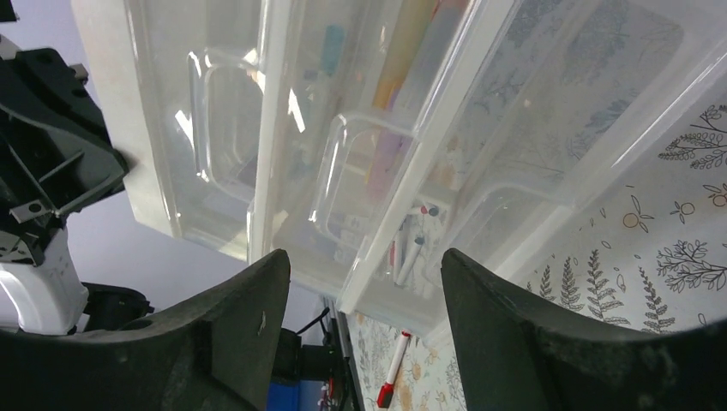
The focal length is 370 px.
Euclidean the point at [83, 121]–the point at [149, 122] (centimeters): 7.6
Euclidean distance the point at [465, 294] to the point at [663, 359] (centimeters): 7.2
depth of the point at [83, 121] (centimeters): 22.1
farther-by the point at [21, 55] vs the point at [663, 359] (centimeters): 18.9
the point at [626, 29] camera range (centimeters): 21.9
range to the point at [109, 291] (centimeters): 53.6
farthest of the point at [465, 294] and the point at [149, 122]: point at [149, 122]
